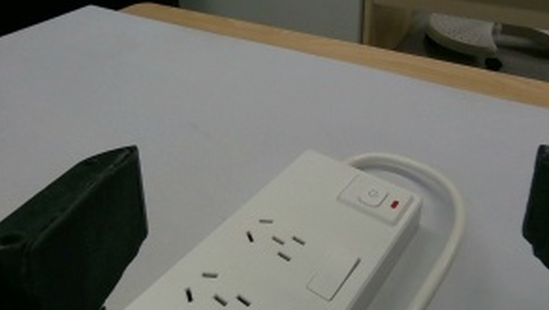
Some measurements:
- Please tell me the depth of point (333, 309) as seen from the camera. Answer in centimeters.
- 18.9cm
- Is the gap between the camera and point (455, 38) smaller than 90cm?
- no
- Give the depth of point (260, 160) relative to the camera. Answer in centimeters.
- 31.4cm
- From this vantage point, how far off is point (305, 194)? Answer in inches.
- 9.8in
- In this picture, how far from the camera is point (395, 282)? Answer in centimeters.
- 22.5cm
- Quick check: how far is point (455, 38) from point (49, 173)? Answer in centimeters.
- 176.6cm
